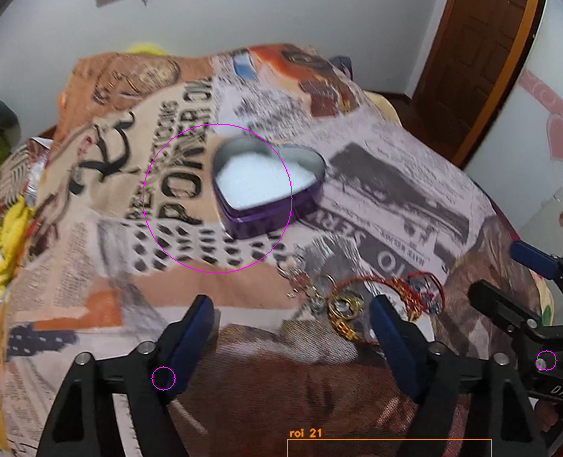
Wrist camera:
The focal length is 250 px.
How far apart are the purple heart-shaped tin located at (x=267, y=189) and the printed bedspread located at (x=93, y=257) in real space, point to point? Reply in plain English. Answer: The purple heart-shaped tin located at (x=267, y=189) and the printed bedspread located at (x=93, y=257) are 0.143 m apart.
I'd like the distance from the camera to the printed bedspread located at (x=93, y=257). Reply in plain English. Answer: The printed bedspread located at (x=93, y=257) sits 0.128 m from the camera.
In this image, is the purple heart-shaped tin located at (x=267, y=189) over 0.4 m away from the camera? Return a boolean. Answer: False
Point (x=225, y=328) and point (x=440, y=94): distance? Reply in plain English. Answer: A string stretched from point (x=225, y=328) to point (x=440, y=94) would measure 2.150 m.
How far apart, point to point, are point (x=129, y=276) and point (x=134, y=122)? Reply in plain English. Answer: The estimated distance from point (x=134, y=122) to point (x=129, y=276) is 0.219 m.
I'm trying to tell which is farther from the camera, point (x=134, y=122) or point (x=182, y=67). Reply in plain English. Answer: Between point (x=134, y=122) and point (x=182, y=67), the more distant from the lens is point (x=182, y=67).
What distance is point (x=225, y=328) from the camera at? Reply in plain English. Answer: The distance from the camera to point (x=225, y=328) is 0.124 m.
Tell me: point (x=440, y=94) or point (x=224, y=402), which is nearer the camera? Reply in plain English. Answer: Comparing point (x=440, y=94) and point (x=224, y=402), the smaller distance from the camera belongs to point (x=224, y=402).
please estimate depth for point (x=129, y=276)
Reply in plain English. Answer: The camera is separated from point (x=129, y=276) by 0.133 m.
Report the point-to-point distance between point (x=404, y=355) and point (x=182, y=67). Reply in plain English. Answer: The distance separating point (x=404, y=355) and point (x=182, y=67) is roughly 0.645 m.
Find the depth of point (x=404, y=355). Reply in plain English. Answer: From where the picture was taken, point (x=404, y=355) is about 0.070 m away.
